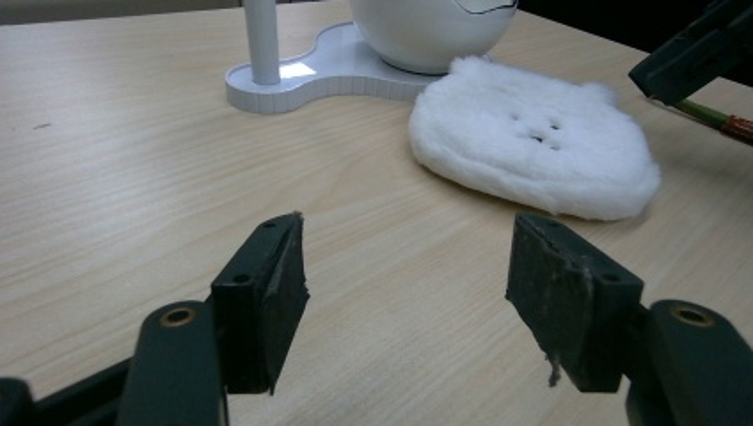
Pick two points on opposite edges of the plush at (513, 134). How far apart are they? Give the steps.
Actual size ≈ 14.6 cm
Opposite edges: (413, 113), (658, 166)
Apparent size = √((658 - 413)² + (166 - 113)²) = 251 px
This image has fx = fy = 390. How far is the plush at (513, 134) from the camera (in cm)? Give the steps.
Distance = focal length × actual size / apparent size = 390 × 14.6 / 251 = 22.7 cm
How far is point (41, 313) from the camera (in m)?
0.135
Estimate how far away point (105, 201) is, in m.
0.182
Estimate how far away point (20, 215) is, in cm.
16.9
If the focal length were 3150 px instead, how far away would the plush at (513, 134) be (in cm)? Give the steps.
Distance = focal length × actual size / apparent size = 3150 × 14.6 / 251 = 183.2 cm
